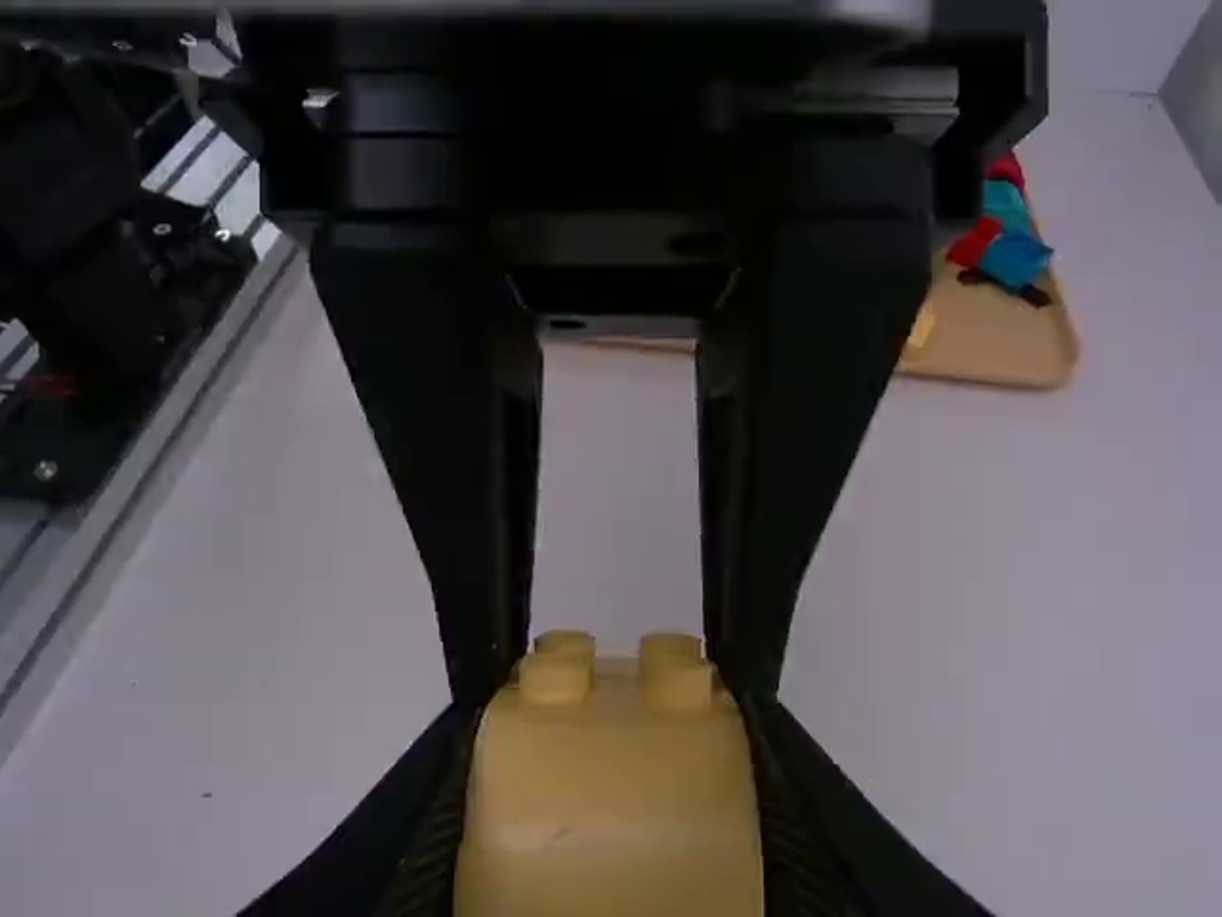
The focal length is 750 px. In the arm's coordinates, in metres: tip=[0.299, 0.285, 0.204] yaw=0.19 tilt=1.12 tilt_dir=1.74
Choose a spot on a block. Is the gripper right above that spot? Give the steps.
Block: pixel (611, 812)
Where the gripper would land: (618, 742)
Error right in the picture ~ -0.001 m
Error up in the picture ~ -0.011 m
Picture right, in the arm's axes = (cos(yaw), sin(yaw)) = (cos(0.19), sin(0.19)) = (0.982, 0.189)
Picture up, in the arm's axes = (-sin(yaw), cos(yaw)) = (-0.189, 0.982)
Move = error right * picture right + error up * picture up = -0.001 * (0.982, 0.189) + (-0.011) * (-0.189, 0.982) = (0.001, -0.011) m
Goal = tip + move = (0.299, 0.285) + (0.001, -0.011) = (0.300, 0.274) m
Length of the move = sqrt(0.001**2 + (-0.011)**2) = 0.011 m
Lined up (within 0.02 m)? 0.011 < 0.02, so yes
